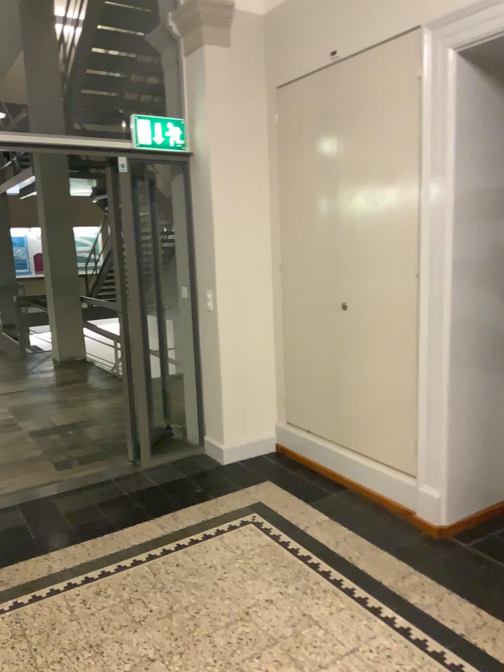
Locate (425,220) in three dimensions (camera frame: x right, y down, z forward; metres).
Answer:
(0.84, -0.52, 2.69)

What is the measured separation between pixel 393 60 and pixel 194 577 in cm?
272

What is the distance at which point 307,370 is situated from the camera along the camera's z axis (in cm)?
372

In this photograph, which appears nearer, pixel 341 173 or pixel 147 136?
pixel 341 173

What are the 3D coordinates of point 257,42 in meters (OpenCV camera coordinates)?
(0.04, -1.88, 3.65)

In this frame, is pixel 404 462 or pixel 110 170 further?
pixel 110 170

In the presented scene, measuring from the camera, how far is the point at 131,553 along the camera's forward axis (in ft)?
9.09

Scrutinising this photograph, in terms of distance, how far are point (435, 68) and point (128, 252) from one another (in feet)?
7.37

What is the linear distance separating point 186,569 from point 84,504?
98cm

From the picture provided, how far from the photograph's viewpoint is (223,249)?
12.1 ft

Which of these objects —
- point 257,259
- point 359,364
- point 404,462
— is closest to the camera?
point 404,462

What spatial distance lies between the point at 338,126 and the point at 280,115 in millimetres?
594

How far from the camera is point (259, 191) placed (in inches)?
150

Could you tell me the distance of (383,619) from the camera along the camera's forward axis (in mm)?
2254

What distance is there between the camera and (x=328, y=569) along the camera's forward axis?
260 cm

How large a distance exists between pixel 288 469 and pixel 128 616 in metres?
1.63

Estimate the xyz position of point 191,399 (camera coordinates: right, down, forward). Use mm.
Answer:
(-449, 533, 4211)

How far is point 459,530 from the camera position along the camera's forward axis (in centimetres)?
289

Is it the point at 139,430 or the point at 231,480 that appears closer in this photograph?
the point at 231,480

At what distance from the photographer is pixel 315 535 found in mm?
2896

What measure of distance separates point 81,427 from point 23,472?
935 mm

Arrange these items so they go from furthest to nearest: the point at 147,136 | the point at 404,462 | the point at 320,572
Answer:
the point at 147,136
the point at 404,462
the point at 320,572

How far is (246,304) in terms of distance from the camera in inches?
152
